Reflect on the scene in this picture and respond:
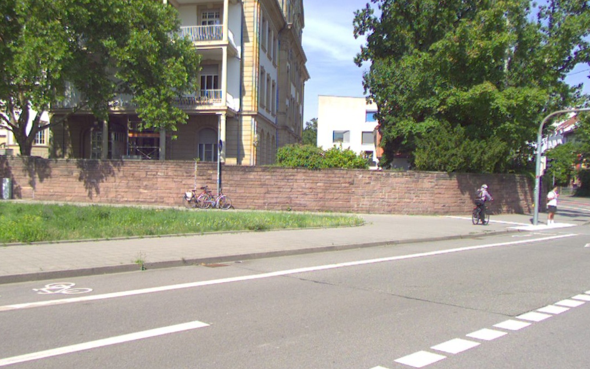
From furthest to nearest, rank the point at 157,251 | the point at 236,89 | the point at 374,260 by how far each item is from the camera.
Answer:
the point at 236,89, the point at 374,260, the point at 157,251

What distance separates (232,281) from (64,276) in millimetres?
2806

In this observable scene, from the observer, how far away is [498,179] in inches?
1335

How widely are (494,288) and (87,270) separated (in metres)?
6.63

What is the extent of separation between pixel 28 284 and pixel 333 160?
72.1ft

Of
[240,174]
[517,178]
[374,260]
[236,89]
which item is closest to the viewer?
[374,260]

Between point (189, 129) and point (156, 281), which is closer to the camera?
point (156, 281)

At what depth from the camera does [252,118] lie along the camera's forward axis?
3984 centimetres

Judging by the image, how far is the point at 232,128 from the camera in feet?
131

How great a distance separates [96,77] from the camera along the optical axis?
89.3 ft

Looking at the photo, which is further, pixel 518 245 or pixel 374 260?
pixel 518 245

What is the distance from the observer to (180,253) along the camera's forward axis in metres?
11.0

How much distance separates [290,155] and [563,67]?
16.3 meters

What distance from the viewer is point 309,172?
28.1 m

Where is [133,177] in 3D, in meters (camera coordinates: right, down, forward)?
(-8.37, -0.37, 27.38)

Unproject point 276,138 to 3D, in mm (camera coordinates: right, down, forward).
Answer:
(-1771, -4078, 50586)

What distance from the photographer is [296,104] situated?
60.8 metres

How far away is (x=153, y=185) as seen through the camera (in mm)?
27323

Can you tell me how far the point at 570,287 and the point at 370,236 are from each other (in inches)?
287

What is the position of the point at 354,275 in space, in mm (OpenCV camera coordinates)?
(1015, 1556, 9915)

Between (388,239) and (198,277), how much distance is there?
830cm

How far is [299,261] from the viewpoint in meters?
11.5

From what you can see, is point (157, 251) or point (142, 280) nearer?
point (142, 280)
